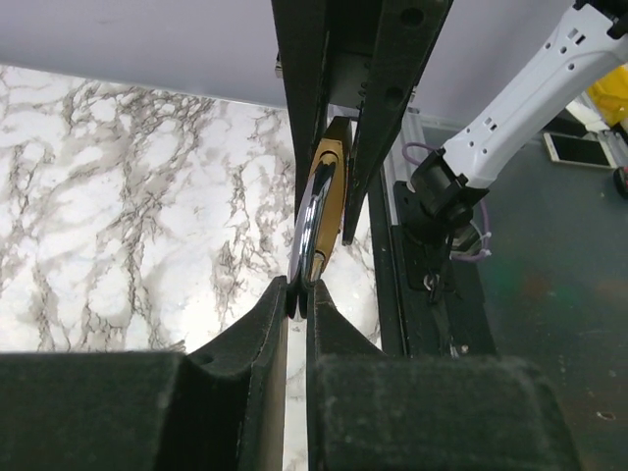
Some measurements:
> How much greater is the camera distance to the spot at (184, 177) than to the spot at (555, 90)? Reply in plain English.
It's 19.6cm deeper.
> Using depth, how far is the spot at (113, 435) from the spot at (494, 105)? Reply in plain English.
That's roughly 48.2cm.
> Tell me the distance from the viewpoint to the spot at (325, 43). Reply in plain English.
The spot at (325, 43) sits about 15.2cm away.
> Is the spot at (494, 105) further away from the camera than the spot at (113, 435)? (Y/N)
Y
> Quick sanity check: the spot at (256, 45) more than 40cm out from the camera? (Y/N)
Y
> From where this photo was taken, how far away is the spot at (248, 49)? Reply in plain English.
The spot at (248, 49) sits about 65.3cm away.
